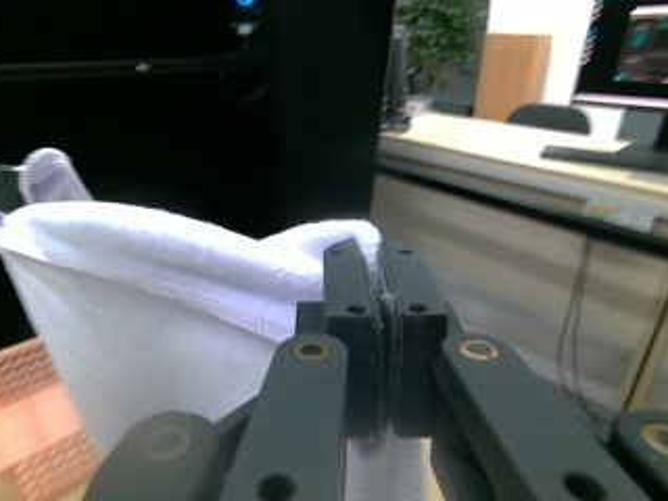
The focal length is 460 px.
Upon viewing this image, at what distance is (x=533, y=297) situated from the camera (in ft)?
5.081

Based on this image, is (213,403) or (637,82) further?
(637,82)

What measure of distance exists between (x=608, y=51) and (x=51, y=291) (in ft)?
4.967

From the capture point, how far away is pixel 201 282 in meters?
0.155

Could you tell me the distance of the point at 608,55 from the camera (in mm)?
1272

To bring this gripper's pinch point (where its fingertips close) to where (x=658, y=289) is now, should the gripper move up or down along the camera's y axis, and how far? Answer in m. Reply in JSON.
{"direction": "down", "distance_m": 0.102}

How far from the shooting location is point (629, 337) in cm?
138.2

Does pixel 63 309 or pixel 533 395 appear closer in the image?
pixel 533 395

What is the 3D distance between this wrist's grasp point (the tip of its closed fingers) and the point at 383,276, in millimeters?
12

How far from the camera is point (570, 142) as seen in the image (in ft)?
5.300

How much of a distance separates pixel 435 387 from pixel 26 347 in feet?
2.272

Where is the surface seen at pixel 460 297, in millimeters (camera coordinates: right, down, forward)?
(524, 195, 1894)

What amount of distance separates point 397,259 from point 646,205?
53.54 inches

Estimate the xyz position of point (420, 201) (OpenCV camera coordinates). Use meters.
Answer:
(0.330, -0.187, 1.741)

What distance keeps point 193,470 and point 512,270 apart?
1.648m

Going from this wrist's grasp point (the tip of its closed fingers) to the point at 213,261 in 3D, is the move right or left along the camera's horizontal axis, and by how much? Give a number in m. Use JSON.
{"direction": "left", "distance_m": 0.046}

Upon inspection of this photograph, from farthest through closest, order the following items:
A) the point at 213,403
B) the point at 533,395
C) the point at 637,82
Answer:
1. the point at 637,82
2. the point at 213,403
3. the point at 533,395

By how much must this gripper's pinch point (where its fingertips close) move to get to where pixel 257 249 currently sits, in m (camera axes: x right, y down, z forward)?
(-0.032, -0.007, 0.034)

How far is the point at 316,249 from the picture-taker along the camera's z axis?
0.455 feet

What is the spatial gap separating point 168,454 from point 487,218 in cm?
161.8

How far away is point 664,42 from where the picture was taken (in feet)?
3.877

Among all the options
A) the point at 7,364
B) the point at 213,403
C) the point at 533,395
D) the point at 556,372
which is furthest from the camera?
the point at 556,372

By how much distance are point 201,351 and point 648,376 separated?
1616 mm

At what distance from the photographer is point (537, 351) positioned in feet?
5.480

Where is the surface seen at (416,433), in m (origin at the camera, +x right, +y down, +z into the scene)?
(0.015, 0.034, 0.084)

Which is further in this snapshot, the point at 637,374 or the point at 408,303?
the point at 637,374

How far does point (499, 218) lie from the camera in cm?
153.8
